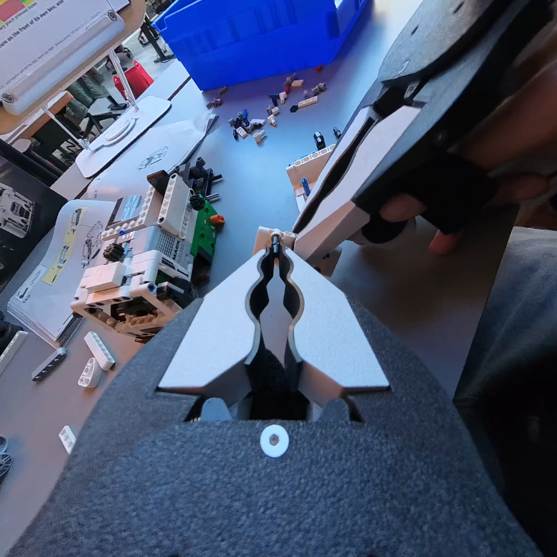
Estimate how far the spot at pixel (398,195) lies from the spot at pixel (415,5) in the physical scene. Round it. 39 centimetres
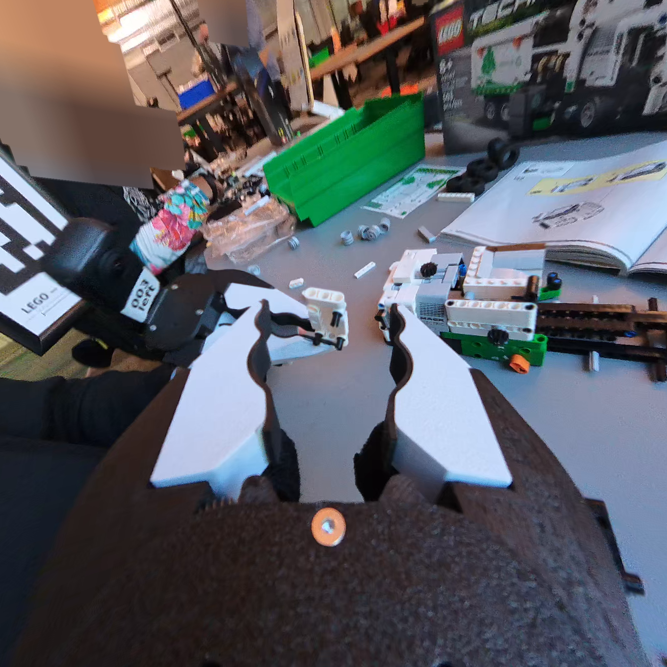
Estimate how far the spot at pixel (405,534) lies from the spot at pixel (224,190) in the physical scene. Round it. 135 centimetres
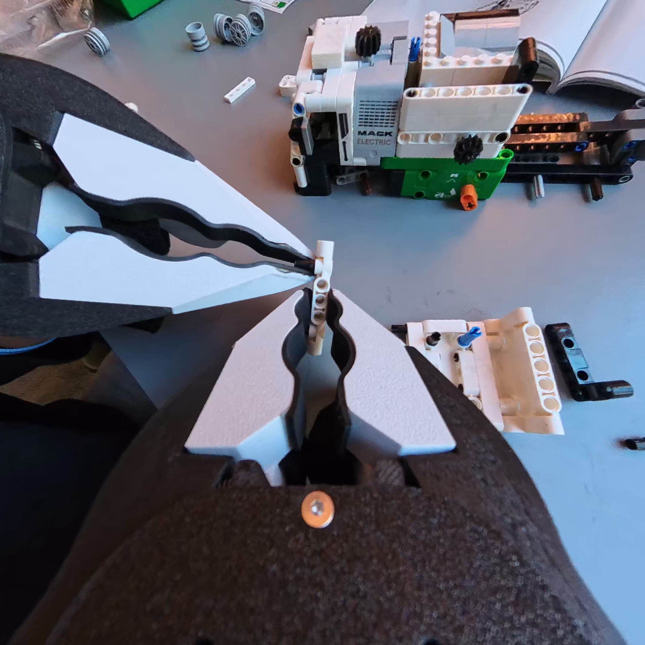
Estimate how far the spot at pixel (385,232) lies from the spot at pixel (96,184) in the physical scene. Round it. 15 centimetres
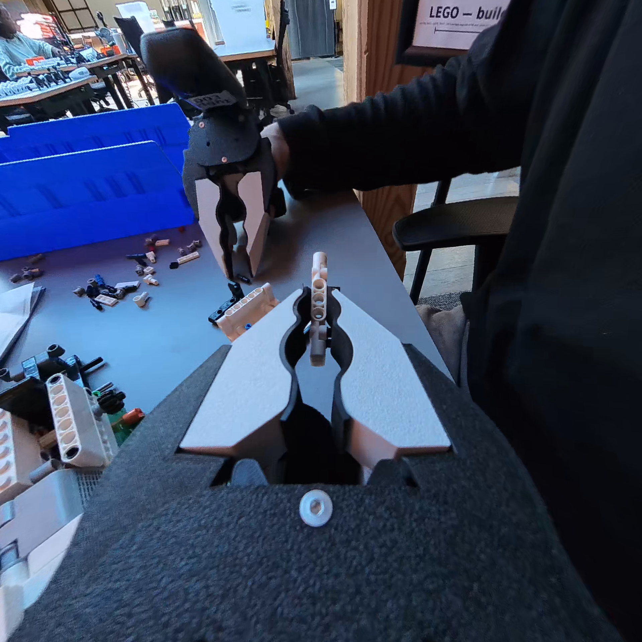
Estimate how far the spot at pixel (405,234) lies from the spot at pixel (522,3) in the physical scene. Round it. 23 centimetres
